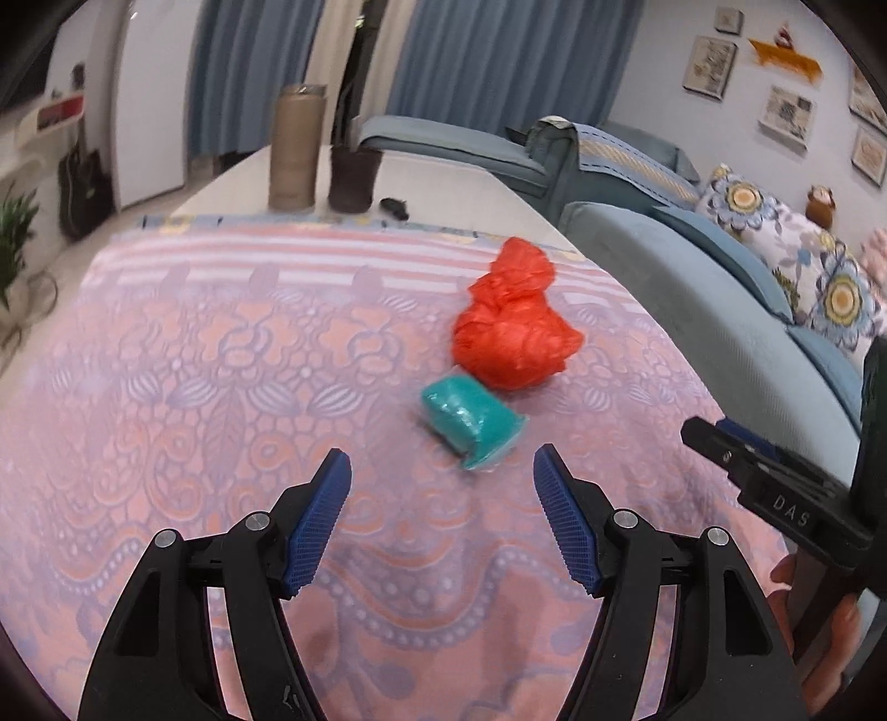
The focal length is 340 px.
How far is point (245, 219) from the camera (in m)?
0.362
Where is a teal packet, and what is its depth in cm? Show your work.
Pixel: (470, 416)
Endpoints: (442, 377), (503, 454)
Size in the image = sqrt((503 - 442)^2 + (454 - 377)^2) = 98 px
Real size: about 5.7 cm
Distance from the camera = focal length * real size / size in the image = 340 * 5.7 / 98 = 19.8 cm
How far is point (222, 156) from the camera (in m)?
1.579
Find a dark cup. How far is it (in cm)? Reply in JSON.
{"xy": [352, 177], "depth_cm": 40.7}
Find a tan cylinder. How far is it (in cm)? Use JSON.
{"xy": [293, 146], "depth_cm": 34.0}
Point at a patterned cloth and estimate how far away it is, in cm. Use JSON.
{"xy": [221, 360], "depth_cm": 20.1}
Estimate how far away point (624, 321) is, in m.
0.368
